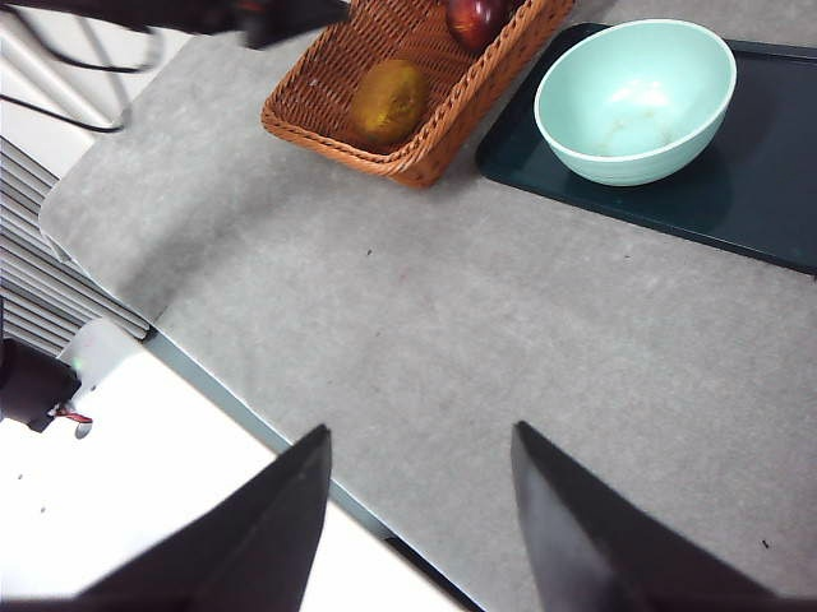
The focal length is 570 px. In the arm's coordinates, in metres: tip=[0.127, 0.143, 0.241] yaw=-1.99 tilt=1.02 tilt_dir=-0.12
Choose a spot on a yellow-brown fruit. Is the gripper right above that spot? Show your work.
Yellow-brown fruit: at (389, 98)
Spot straight below the gripper: (604, 583)
Offset right in the image ~ -0.097 m
Offset up in the image ~ 0.348 m
Image right, in the arm's axes = (cos(yaw), sin(yaw)) = (cos(-1.99), sin(-1.99)) = (-0.407, -0.913)
Image up, in the arm's axes = (-sin(yaw), cos(yaw)) = (0.913, -0.407)
Move = offset right * image right + offset up * image up = -0.097 * (-0.407, -0.913) + 0.348 * (0.913, -0.407) = (0.357, -0.053) m
New position = tip + move = (0.127, 0.143) + (0.357, -0.053) = (0.484, 0.090) m
Length of the move = sqrt(0.357**2 + (-0.053)**2) = 0.361 m
Lined up (within 0.02 m)? 0.361 >= 0.02, so no
